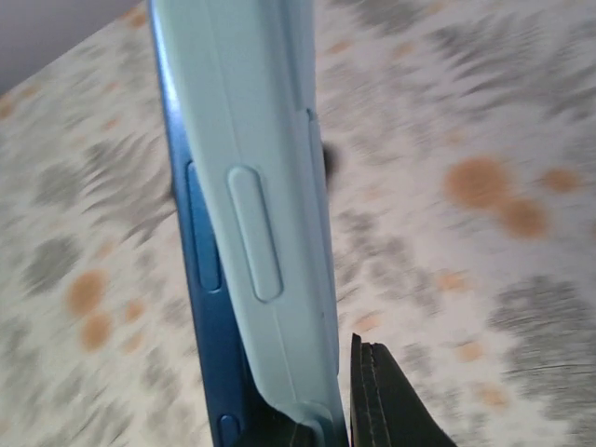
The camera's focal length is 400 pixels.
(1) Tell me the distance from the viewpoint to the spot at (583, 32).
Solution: 30.5 centimeters
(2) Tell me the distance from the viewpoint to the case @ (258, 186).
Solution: 4.6 centimeters
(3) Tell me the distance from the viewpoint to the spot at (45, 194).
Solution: 44.1 centimeters
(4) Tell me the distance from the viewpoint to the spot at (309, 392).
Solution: 5.7 centimeters
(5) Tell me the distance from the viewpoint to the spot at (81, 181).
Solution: 43.0 centimeters
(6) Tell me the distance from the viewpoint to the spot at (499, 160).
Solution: 28.5 centimeters
